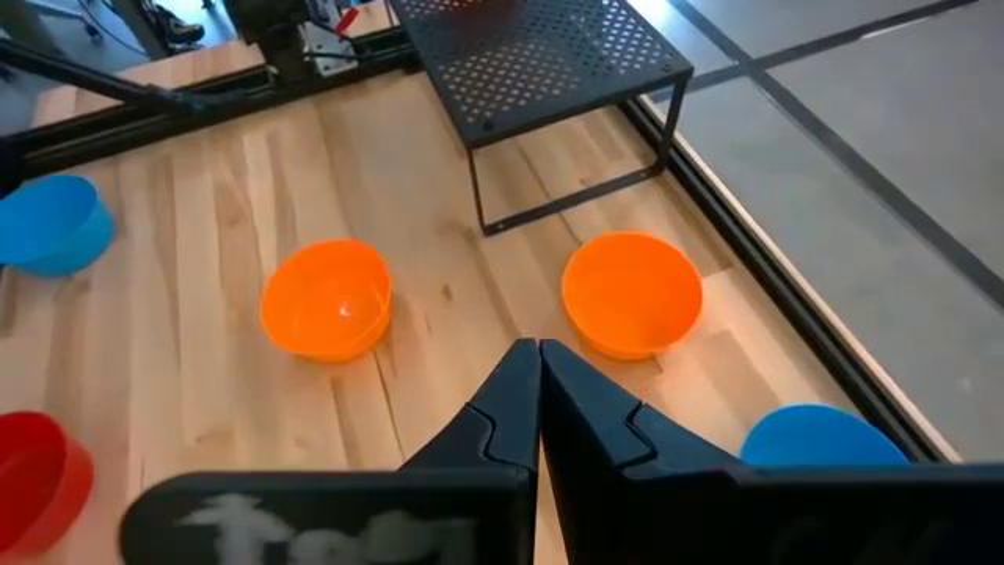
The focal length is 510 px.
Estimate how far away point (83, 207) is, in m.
0.566
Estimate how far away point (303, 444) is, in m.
0.430
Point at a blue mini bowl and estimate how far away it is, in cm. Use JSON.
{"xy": [57, 204], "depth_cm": 56.5}
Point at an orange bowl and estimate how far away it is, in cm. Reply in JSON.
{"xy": [632, 295], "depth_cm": 47.9}
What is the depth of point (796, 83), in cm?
187.6
